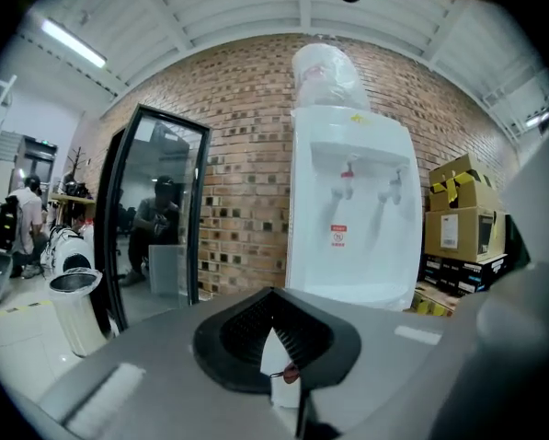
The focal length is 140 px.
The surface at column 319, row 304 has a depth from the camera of 79 millimeters.
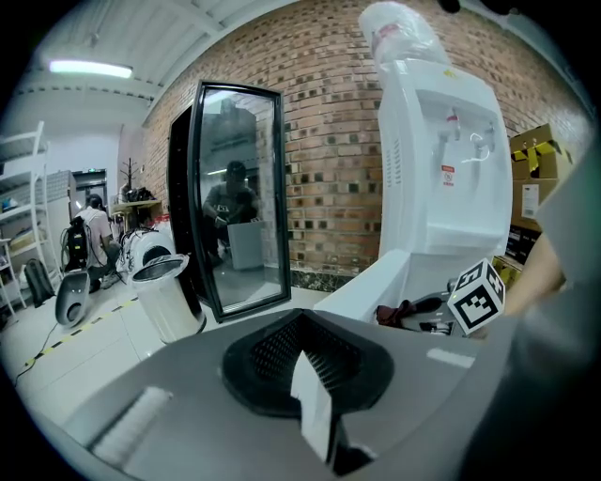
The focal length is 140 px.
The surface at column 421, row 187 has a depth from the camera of 206 millimeters.
